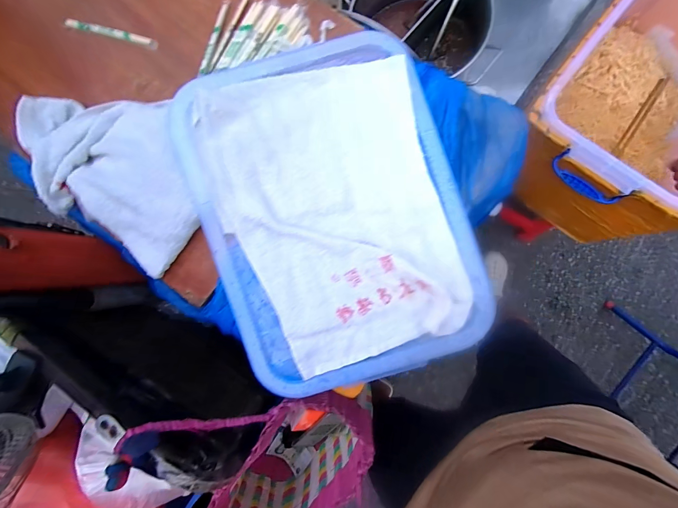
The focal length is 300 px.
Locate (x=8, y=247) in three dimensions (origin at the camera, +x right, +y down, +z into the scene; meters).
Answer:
(-0.429, -0.008, 0.385)

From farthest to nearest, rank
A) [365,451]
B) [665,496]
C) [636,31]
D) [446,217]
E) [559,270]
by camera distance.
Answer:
[559,270]
[636,31]
[365,451]
[446,217]
[665,496]

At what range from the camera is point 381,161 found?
429 millimetres

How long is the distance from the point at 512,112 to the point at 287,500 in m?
0.95

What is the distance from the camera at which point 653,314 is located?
4.190 ft

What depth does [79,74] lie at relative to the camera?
695 millimetres

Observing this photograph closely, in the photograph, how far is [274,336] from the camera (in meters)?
0.45

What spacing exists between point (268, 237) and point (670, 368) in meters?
1.78

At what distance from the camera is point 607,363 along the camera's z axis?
128.0cm

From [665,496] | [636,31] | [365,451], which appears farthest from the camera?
[636,31]

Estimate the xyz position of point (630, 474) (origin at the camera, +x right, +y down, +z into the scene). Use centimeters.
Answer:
(31.4, 23.8, 32.0)

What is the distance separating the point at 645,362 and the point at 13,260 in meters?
1.96

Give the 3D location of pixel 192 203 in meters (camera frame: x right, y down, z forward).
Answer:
(-0.220, -0.075, 0.447)

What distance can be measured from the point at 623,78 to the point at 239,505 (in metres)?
1.34

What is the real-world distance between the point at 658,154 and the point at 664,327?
0.96 metres

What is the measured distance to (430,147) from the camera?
435 mm

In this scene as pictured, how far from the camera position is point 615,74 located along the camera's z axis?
728 mm

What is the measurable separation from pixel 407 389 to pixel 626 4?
54.44 inches

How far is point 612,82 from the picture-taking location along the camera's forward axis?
2.377 feet

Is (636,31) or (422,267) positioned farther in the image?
(636,31)

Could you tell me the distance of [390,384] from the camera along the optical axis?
1.35m

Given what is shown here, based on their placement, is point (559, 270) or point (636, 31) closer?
point (636, 31)

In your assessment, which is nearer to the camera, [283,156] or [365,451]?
[283,156]
